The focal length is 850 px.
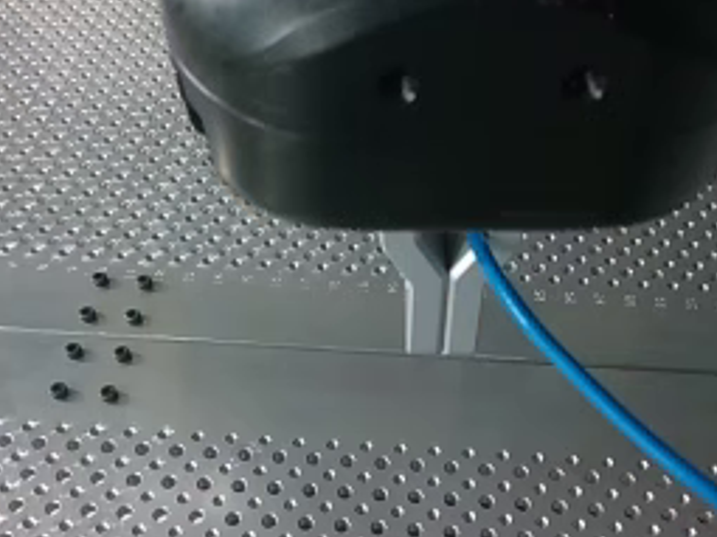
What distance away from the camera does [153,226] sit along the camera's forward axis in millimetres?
617

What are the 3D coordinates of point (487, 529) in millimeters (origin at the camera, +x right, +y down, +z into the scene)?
(71, 143, 461)

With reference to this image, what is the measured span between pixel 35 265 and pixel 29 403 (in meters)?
0.114

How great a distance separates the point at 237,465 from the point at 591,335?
0.239 metres

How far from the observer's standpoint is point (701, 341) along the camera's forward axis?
547mm

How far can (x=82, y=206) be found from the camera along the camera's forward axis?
2.068 feet

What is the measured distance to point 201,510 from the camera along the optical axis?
18.48 inches

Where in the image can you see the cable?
(614, 411)

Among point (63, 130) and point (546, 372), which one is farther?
point (63, 130)

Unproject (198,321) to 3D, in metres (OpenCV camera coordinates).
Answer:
(-0.105, 0.035, 0.558)

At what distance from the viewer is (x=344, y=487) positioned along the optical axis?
18.83 inches

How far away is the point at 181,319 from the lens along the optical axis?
56.0 centimetres

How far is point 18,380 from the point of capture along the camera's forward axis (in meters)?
0.527

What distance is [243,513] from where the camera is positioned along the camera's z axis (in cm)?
46.8

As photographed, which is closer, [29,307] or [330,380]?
[330,380]

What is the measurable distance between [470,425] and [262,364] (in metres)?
0.135

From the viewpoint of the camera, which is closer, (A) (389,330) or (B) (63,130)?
(A) (389,330)

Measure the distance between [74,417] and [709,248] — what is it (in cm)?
43.8
